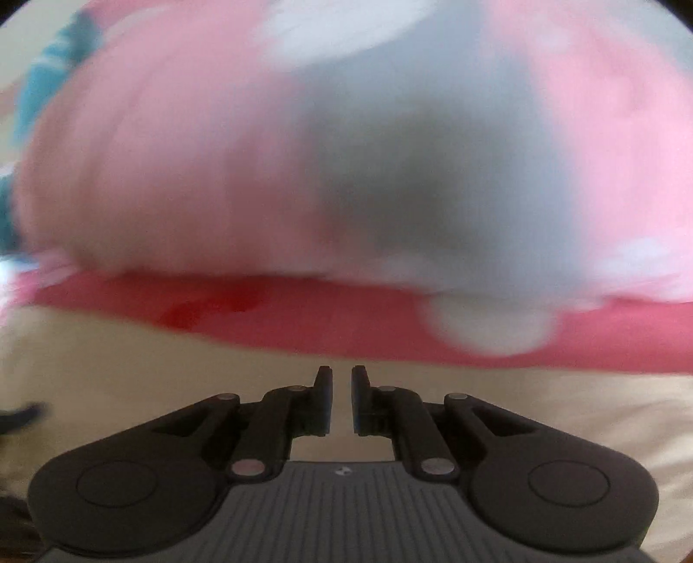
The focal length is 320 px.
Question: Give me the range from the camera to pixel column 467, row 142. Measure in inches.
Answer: approx. 5.9 inches

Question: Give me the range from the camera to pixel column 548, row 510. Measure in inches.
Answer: approx. 1.6 inches

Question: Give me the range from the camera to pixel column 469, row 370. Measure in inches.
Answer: approx. 7.0 inches

